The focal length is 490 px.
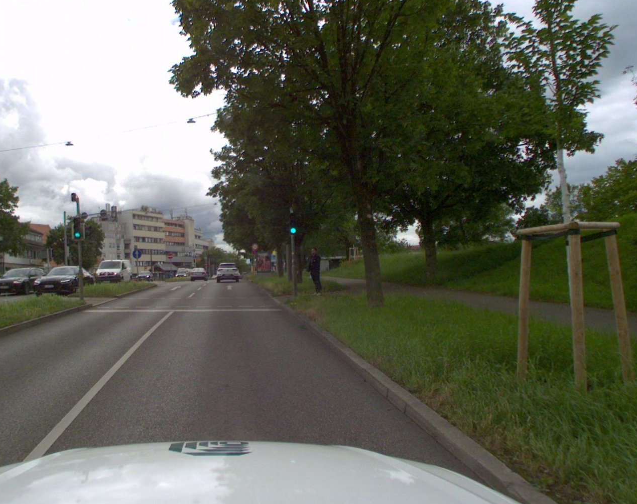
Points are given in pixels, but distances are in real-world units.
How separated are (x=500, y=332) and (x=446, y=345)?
0.72m

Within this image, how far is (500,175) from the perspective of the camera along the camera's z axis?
2152 cm

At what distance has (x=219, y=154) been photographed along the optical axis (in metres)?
24.8

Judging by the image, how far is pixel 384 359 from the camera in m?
6.58

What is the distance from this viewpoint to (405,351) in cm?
642

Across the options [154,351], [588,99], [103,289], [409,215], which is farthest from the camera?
[409,215]

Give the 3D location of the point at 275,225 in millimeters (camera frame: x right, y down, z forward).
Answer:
(-2374, -1290, 24710)

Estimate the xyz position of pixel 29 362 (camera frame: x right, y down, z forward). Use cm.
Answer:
(-440, 167, 662)

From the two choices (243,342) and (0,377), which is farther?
(243,342)

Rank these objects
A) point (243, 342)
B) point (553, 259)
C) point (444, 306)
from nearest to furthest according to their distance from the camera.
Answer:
point (243, 342) → point (444, 306) → point (553, 259)

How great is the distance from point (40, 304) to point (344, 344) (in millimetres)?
9615

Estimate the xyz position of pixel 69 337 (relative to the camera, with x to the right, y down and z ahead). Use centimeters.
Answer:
(-493, 170, 878)

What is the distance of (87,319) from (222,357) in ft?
21.1

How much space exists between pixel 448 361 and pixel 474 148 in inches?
363

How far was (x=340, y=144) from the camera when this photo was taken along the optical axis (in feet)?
40.0

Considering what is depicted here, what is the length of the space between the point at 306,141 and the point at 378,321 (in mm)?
6047

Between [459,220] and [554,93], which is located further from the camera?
[459,220]

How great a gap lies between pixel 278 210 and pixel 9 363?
17.3 metres

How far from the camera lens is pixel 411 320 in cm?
939

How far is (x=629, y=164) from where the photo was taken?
41.3 ft

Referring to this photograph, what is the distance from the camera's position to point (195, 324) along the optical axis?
1116 cm

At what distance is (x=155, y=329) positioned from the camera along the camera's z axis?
10.1 m

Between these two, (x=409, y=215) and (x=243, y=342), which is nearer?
(x=243, y=342)
